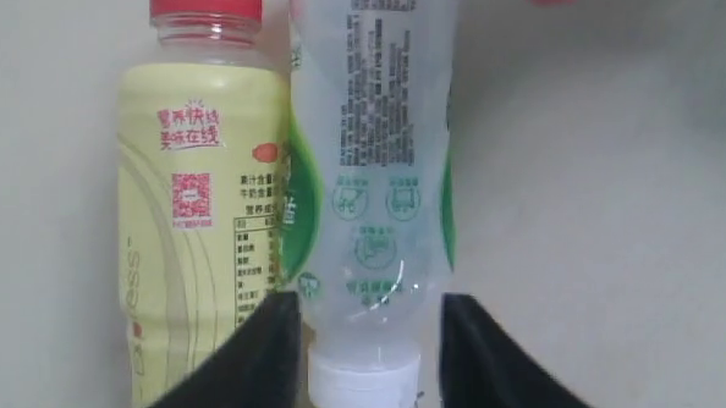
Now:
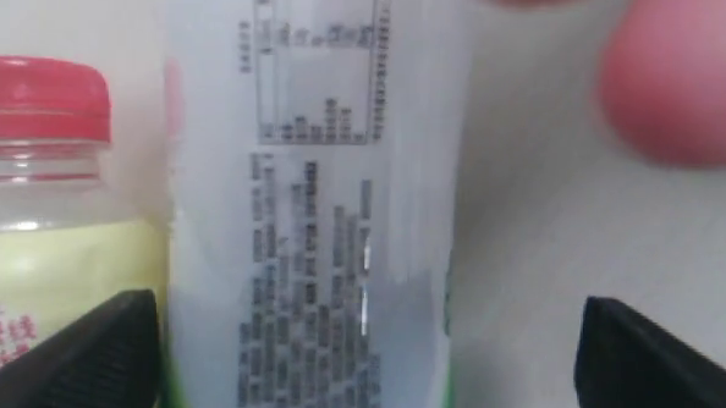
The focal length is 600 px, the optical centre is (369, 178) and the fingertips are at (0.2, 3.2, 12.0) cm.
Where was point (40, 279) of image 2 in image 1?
[224, 90]
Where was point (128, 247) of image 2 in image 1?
[268, 83]
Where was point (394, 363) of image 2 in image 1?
[420, 130]
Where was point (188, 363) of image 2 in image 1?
[313, 129]
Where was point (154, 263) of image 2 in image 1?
[281, 96]
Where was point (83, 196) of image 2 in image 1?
[246, 52]
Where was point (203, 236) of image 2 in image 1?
[320, 61]
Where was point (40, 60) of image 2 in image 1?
out of view
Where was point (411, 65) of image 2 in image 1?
out of view
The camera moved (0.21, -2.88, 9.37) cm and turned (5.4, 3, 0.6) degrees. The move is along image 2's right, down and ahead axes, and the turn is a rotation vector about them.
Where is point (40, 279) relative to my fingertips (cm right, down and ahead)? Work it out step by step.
In image 1: (224, 90)
Lens distortion: small
Corrected for the turn = (224, 90) rotated by (-5.4, -3, -0.6) degrees = (191, 148)
Parallax in x = 191 − 40 = 151 px
Pixels from centre = 191 − 369 = -178 px
Depth = (focal length × move right − pixels from centre × move ahead) / parallax = (600 × 0.21 − (-178) × 9.37) / 151 = (126 − (-1667.86)) / 151 = 1793.86 / 151 = 11.9 cm
Right of the camera = (x − centre x) × depth / focal length = (40 − 369) × 11.9 / 600 = -6.5 cm
Down from the camera = (y − centre y) × depth / focal length = (279 − 178) × 11.9 / 600 = 2.0 cm
From the fingertips = (right, down, depth) − fingertips = (-6.5, 2.0, 11.9) − (0.2, 3.2, 12.0) = (-6.7, -1.2, -0.1) cm
Is that point where the fingertips would close? no
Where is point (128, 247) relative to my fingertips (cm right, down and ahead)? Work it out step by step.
In image 1: (268, 83)
Lens distortion: small
Corrected for the turn = (268, 83) rotated by (-5.4, -3, -0.6) degrees = (236, 141)
Parallax in x = 236 − 128 = 108 px
Pixels from centre = 236 − 369 = -133 px
Depth = (focal length × move right − pixels from centre × move ahead) / parallax = (600 × 0.21 − (-133) × 9.37) / 108 = (126 − (-1246.21)) / 108 = 1372.21 / 108 = 12.7 cm
Right of the camera = (x − centre x) × depth / focal length = (128 − 369) × 12.7 / 600 = -5.1 cm
Down from the camera = (y − centre y) × depth / focal length = (247 − 178) × 12.7 / 600 = 1.5 cm
From the fingertips = (right, down, depth) − fingertips = (-5.1, 1.5, 12.7) − (0.2, 3.2, 12.0) = (-5.3, -1.7, 0.7) cm
Is that point where the fingertips would close? no
